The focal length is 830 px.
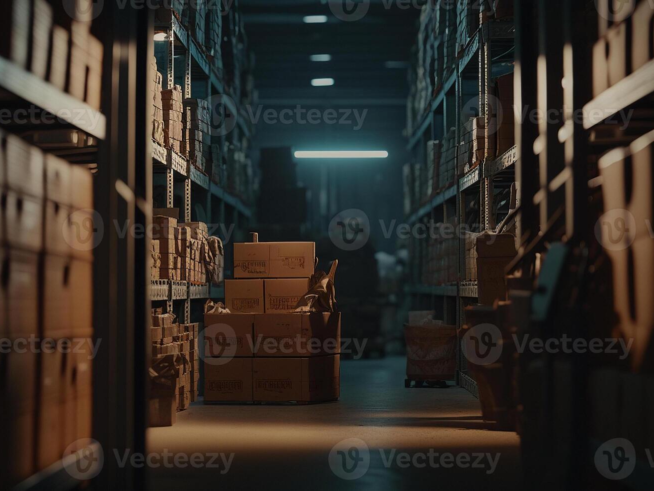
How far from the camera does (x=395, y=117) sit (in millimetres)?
19720

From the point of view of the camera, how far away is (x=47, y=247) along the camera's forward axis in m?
3.88

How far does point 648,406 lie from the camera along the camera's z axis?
3865 mm

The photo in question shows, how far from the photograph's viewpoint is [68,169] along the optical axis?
415cm

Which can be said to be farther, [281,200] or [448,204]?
[281,200]

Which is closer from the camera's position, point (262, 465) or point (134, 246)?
point (134, 246)

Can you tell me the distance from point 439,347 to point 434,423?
3043 mm

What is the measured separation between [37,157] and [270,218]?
39.6 ft

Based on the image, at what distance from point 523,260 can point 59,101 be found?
2.65 metres

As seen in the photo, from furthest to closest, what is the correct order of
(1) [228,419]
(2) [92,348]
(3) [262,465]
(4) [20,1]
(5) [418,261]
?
1. (5) [418,261]
2. (1) [228,419]
3. (3) [262,465]
4. (2) [92,348]
5. (4) [20,1]

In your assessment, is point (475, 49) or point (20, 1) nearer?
point (20, 1)

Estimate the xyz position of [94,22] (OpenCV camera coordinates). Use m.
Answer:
(-1.24, -1.19, 4.40)

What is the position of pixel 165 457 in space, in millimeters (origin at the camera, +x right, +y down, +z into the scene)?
(-1075, 1410, 5509)

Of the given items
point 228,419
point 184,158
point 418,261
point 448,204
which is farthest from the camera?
point 418,261

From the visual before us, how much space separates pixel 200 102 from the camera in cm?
955

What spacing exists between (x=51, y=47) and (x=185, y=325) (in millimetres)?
5052

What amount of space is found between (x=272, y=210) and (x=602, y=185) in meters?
11.6

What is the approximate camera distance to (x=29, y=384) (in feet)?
12.0

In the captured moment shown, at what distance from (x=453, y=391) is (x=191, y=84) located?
5.50 m

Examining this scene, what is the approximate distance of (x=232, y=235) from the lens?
1412 centimetres

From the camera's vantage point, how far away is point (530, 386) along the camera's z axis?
412cm

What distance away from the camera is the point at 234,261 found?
30.5 ft

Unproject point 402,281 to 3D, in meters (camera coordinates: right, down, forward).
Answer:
(1.55, 0.75, 17.17)
